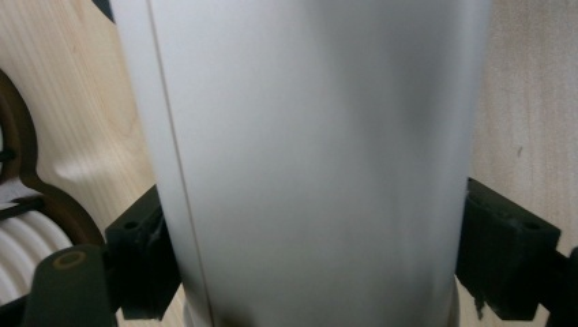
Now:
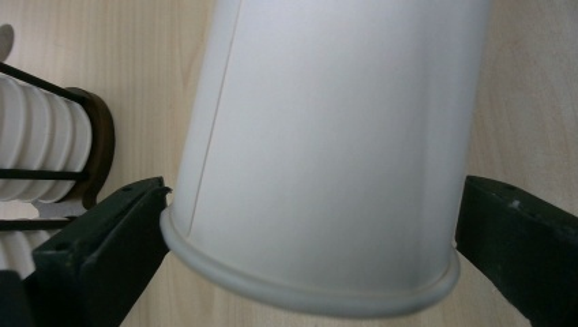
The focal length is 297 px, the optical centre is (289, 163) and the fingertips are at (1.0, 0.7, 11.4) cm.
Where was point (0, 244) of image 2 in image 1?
out of view
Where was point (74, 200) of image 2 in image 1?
[11, 181]
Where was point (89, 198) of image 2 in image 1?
[26, 176]
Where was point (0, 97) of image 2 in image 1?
out of view
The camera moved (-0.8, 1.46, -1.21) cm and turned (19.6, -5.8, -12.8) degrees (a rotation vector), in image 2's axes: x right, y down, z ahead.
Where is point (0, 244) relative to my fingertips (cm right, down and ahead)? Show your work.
Same point in image 1: out of view, so can't triangulate
Depth by eye ≈ 16.6 cm
Right of the camera ≈ -16.3 cm
Down from the camera ≈ 4.6 cm
Offset = (right, down, depth) − fingertips = (-16.3, 4.6, 16.6) − (1.0, 0.7, 11.4) = (-17.3, 3.9, 5.2) cm
Is that point where the fingertips would close? no
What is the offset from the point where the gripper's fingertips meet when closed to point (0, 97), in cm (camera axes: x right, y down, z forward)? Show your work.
Same point in image 1: out of view, so can't triangulate
Depth by eye ≈ 18.1 cm
Right of the camera = (x − centre x) × depth / focal length = (0 − 289) × 18.1 / 297 = -17.6 cm
Down from the camera = (y − centre y) × depth / focal length = (97 − 163) × 18.1 / 297 = -4.0 cm
Offset = (right, down, depth) − fingertips = (-17.6, -4.0, 18.1) − (1.0, 0.7, 11.4) = (-18.6, -4.7, 6.7) cm
Is that point where the fingertips would close? no
